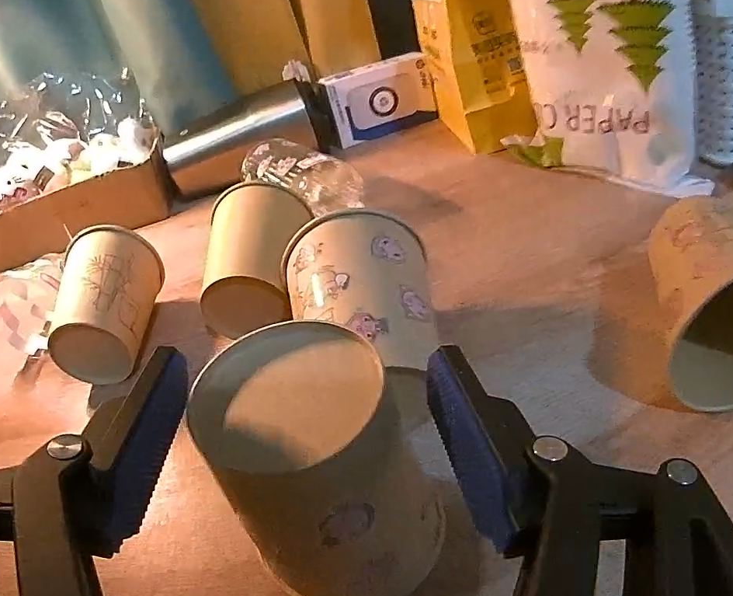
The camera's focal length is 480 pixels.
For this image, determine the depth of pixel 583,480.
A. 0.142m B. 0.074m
B.
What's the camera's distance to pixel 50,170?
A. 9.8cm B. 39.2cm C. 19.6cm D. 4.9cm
B.
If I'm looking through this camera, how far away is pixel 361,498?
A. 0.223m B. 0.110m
B.
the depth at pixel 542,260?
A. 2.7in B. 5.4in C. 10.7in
C.
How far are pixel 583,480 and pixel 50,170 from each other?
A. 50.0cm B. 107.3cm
A.
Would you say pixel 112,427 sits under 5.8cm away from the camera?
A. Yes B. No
B.
